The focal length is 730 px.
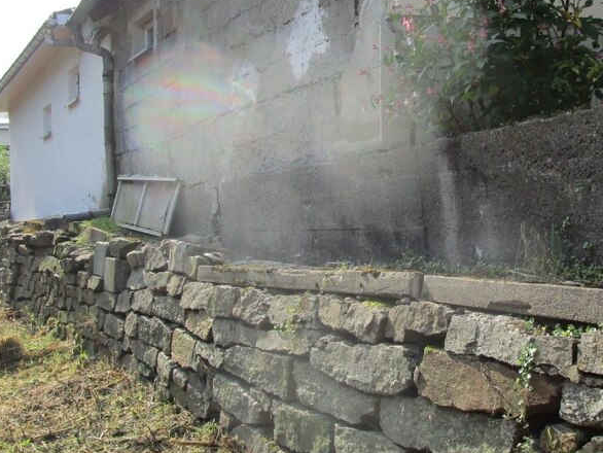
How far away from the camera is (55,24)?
9.05 metres

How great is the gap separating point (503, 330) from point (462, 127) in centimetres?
107

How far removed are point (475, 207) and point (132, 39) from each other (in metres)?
6.28

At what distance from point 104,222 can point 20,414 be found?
10.9 feet

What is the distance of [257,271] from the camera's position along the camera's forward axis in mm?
3656

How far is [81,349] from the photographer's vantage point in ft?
20.8

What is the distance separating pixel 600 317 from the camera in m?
1.83

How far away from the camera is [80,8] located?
337 inches

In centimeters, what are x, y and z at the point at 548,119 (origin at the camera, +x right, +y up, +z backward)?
(80, 34, -226)

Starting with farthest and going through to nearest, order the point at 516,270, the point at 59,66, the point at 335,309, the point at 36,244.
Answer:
the point at 59,66 → the point at 36,244 → the point at 335,309 → the point at 516,270

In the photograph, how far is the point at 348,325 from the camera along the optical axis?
280 cm

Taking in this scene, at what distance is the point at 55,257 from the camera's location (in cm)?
755

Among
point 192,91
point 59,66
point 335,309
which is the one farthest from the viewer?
point 59,66

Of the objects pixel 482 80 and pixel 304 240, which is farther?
pixel 304 240

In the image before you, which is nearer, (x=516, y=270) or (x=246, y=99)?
(x=516, y=270)

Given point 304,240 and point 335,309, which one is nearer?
point 335,309

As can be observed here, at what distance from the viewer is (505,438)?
206cm

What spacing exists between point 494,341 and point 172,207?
14.4 ft

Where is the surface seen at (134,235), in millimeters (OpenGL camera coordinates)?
(-1535, -80, -7013)

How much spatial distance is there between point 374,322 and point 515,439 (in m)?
0.76

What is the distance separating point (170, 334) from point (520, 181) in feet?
9.29

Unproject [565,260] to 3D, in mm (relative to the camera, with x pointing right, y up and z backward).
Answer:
(839, -110, -2228)

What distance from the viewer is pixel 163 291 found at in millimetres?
4794
